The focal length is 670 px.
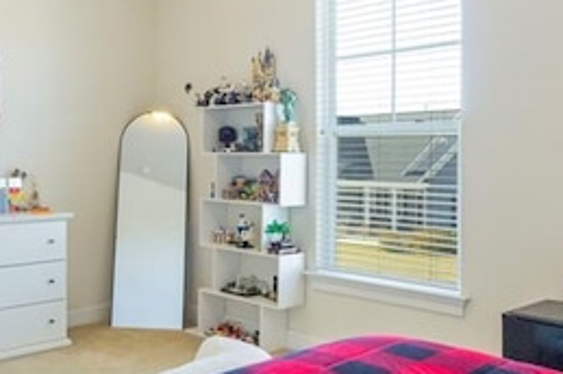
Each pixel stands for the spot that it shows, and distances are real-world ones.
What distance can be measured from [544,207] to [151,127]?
2.74m

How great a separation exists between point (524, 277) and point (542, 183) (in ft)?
1.49

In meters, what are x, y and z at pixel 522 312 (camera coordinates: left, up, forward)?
(-0.99, -0.52, 3.05)

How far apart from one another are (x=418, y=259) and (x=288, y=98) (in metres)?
1.24

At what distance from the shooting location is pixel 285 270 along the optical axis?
13.5 feet

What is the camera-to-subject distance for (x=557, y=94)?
329cm

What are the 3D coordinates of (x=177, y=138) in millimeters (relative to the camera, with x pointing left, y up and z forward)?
(799, 368, 4902)

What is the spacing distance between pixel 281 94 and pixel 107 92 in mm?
1444

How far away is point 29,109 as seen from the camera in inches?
172

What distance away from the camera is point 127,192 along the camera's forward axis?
483 cm

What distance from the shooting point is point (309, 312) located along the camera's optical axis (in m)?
4.24

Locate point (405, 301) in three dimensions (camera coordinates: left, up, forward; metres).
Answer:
(-0.64, -0.61, 3.81)

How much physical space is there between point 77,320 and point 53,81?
1.73 metres

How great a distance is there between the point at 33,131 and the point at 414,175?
8.22 ft

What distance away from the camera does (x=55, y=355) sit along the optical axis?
12.9 feet

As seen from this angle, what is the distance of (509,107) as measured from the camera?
11.3 ft

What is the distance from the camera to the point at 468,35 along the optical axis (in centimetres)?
355

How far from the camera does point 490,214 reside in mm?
3522
